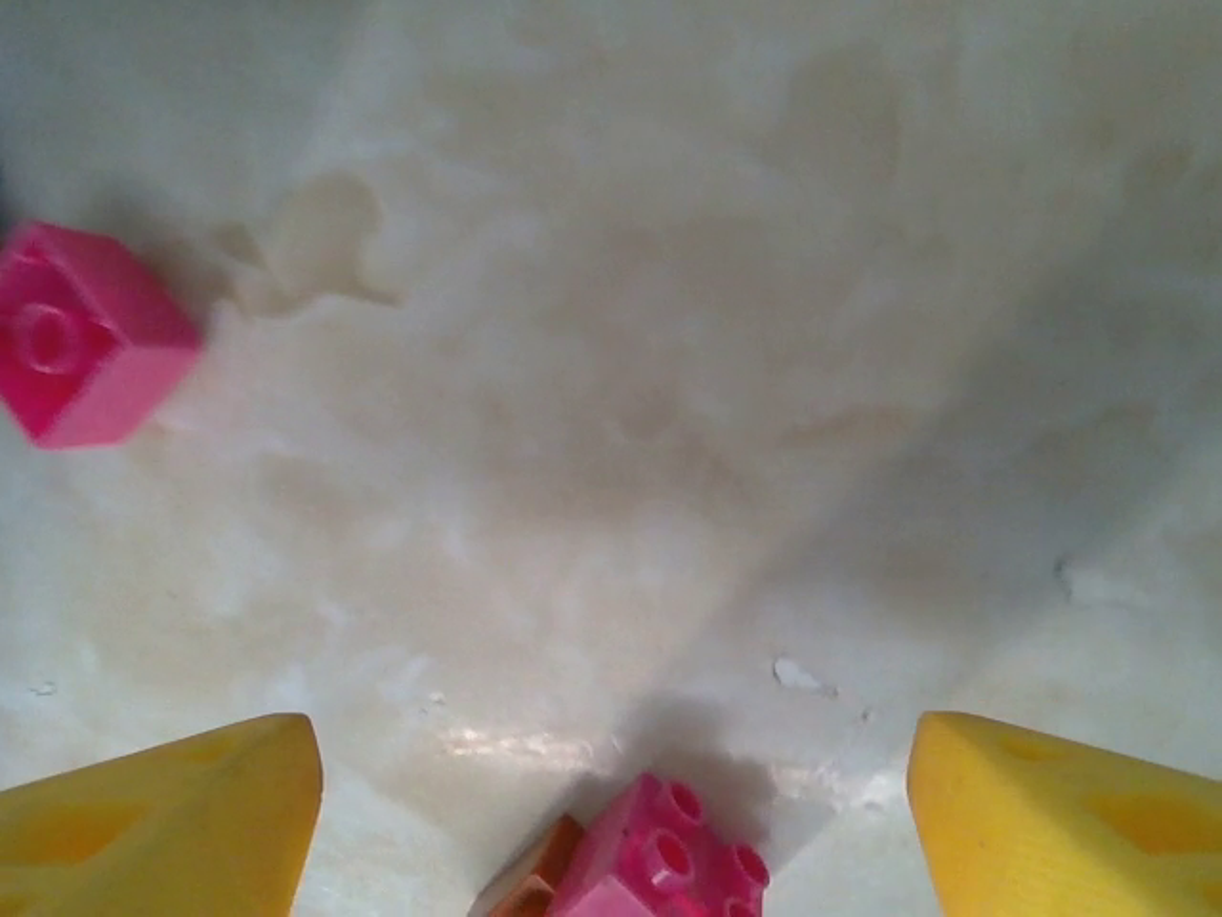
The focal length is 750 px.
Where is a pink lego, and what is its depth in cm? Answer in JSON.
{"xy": [96, 339], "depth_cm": 14.3}
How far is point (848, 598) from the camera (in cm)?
13.5
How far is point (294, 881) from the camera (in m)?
0.087
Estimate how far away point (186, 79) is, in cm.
15.5
